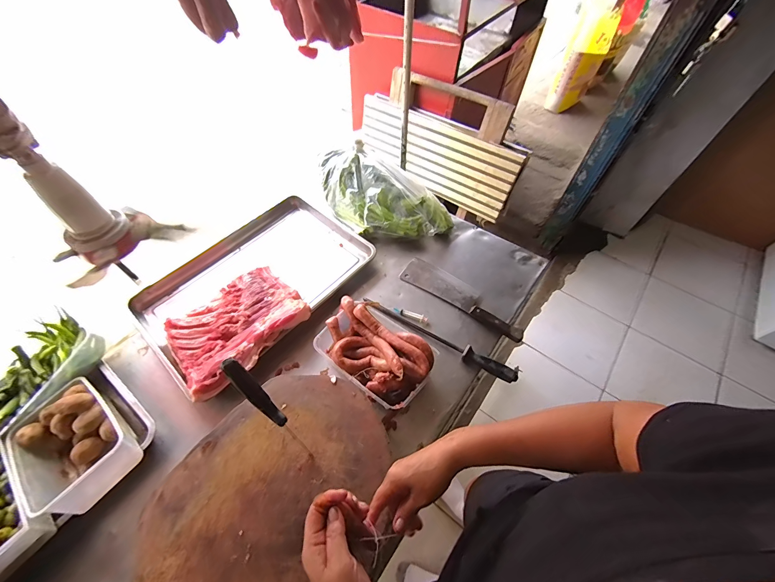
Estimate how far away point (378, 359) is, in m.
0.694
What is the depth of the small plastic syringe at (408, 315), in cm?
84.3
